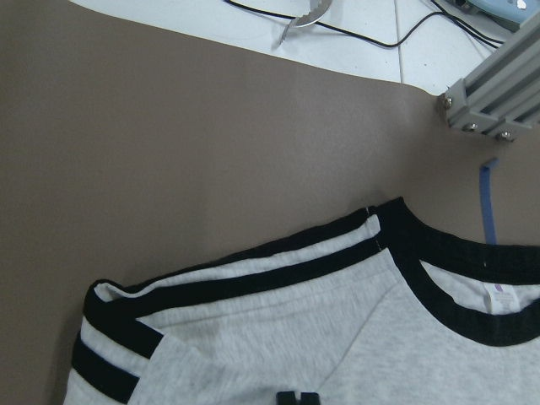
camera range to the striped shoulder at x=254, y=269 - 23.5 cm
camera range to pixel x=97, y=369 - 18.5 cm
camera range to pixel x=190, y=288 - 21.8 cm
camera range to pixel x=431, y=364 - 24.7 cm
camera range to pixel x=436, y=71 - 50.0 cm
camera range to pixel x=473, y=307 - 27.2 cm
